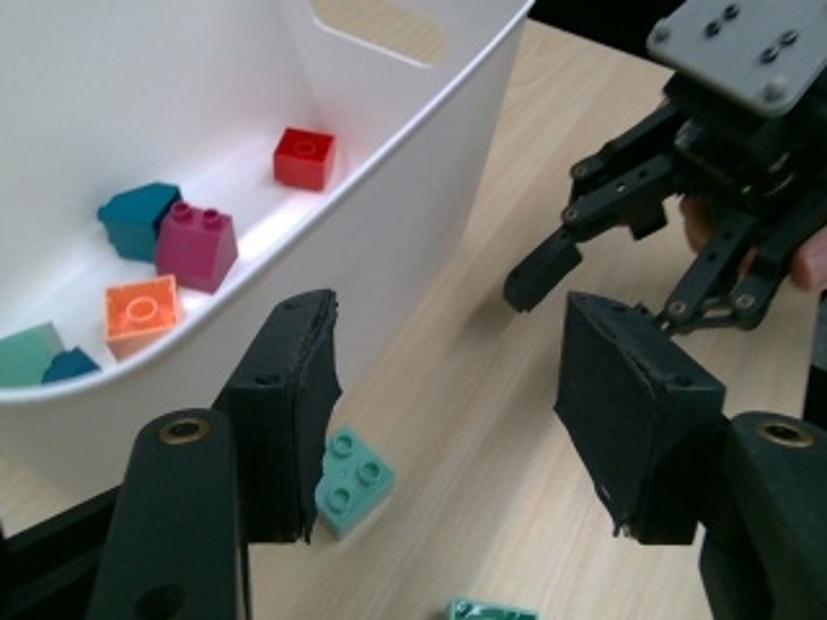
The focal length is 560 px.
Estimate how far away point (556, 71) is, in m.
0.48
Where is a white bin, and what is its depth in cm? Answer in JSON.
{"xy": [40, 107], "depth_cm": 24.7}
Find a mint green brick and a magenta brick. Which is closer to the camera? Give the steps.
Mint green brick: at (355, 484), depth ≈ 22.7 cm
Magenta brick: at (195, 246), depth ≈ 28.2 cm
Compare the depths: 22.7 < 28.2
Answer: mint green brick
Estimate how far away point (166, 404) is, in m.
0.11
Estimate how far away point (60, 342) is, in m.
0.27
